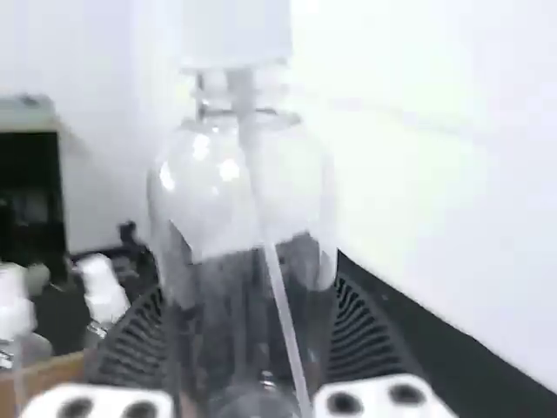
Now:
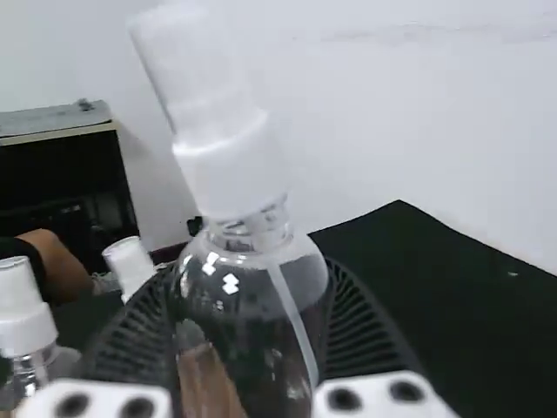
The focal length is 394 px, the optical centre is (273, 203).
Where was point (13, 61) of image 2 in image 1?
out of view
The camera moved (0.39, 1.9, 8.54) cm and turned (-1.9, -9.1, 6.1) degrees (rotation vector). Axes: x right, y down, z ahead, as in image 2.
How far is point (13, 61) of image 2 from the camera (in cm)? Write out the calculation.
Same point in image 1: out of view, so can't triangulate
Estimated depth ≈ 132.9 cm
